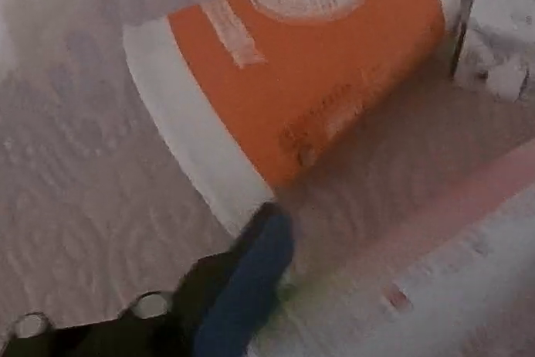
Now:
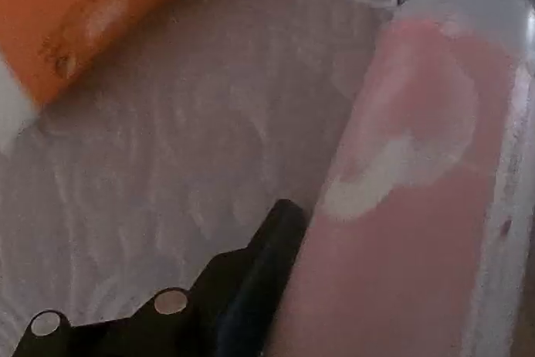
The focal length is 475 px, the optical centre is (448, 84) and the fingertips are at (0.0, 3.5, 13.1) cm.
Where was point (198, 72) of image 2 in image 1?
[410, 168]
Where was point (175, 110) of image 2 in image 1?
[395, 201]
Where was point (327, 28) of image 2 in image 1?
[513, 132]
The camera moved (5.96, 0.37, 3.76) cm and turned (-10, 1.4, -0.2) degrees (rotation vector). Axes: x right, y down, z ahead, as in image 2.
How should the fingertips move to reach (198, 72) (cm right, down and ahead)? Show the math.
In image 1: (410, 168)
Lens distortion: too large to triangulate
Depth ≈ 13.2 cm
Right of the camera ≈ -7.7 cm
Down from the camera ≈ -0.4 cm
From the fingertips = (right, down, depth) - fingertips = (-7.7, -0.4, 13.2) - (0.0, 3.5, 13.1) = (-7.7, -3.9, 0.1) cm
If I closed now, would that point be between the fingertips? no
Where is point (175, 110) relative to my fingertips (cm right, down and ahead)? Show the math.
In image 1: (395, 201)
Lens distortion: too large to triangulate
Depth ≈ 12.4 cm
Right of the camera ≈ -8.1 cm
Down from the camera ≈ 0.8 cm
From the fingertips = (right, down, depth) - fingertips = (-8.1, 0.8, 12.4) - (0.0, 3.5, 13.1) = (-8.1, -2.7, -0.7) cm
If I closed now, would that point be between the fingertips? no
